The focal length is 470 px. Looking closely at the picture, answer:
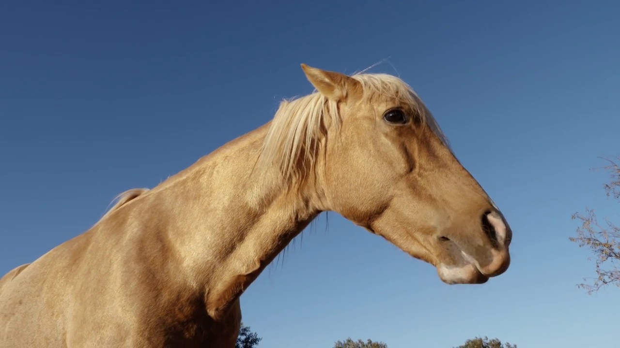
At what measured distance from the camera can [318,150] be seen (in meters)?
3.70

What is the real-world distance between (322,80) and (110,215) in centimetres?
212

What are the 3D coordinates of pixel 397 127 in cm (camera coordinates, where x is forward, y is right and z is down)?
(347, 65, -34)

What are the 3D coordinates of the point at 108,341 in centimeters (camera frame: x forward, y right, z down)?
(306, -131, 109)

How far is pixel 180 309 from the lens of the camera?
10.4ft

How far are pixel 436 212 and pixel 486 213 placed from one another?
319 millimetres

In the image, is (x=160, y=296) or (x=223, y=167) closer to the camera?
(x=160, y=296)

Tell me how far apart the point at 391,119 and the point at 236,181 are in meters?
1.27

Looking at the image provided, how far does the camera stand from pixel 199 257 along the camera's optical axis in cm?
336

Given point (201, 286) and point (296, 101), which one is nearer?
point (201, 286)

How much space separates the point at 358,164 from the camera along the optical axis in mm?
3451

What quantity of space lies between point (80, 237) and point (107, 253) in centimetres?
73

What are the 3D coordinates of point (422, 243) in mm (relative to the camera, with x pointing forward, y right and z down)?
(3195, 758, 470)

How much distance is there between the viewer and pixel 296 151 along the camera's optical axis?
3.61m

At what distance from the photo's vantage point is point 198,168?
12.7ft

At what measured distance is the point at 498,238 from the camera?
9.45 feet

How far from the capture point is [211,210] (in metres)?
3.54

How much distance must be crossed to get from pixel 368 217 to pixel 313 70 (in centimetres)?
122

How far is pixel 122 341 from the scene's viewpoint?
10.00ft

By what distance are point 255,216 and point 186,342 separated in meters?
0.97
